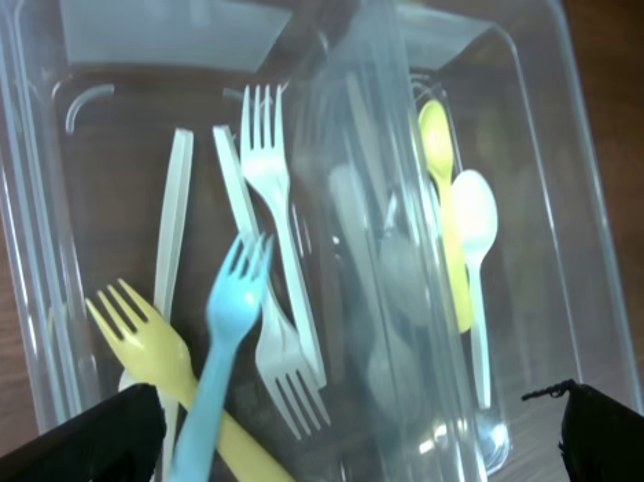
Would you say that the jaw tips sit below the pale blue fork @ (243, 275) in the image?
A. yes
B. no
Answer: A. yes
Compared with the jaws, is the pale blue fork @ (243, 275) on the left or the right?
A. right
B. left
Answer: B. left
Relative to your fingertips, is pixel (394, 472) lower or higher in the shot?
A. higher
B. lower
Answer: B. lower
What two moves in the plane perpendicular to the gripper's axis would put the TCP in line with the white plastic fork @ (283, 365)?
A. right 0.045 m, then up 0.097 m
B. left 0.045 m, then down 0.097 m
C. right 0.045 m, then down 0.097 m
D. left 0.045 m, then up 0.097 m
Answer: B. left 0.045 m, then down 0.097 m
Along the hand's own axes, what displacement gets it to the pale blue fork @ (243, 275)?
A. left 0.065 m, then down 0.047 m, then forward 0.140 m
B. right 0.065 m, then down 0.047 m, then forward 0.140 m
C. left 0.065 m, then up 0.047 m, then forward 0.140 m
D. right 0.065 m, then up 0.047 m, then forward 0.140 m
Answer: A. left 0.065 m, then down 0.047 m, then forward 0.140 m
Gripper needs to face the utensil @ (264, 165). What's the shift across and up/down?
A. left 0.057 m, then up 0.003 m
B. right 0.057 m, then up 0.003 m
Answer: A. left 0.057 m, then up 0.003 m
